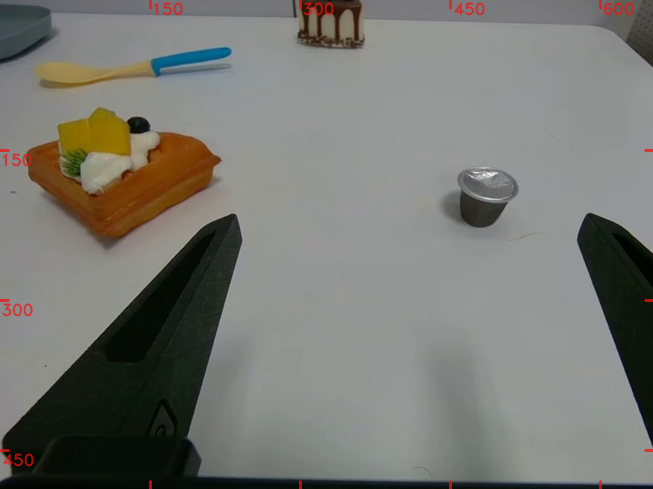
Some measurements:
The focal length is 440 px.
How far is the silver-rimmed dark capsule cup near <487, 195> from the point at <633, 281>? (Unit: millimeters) 181
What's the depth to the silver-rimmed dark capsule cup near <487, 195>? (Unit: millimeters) 261
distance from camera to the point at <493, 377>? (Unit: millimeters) 201
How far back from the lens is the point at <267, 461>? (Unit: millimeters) 182
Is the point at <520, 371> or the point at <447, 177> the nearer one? point at <520, 371>
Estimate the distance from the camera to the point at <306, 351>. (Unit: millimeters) 219
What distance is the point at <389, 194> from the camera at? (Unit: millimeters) 310
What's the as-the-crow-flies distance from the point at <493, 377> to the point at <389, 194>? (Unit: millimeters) 151
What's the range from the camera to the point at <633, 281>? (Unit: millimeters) 87
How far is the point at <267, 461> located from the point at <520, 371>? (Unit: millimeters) 121
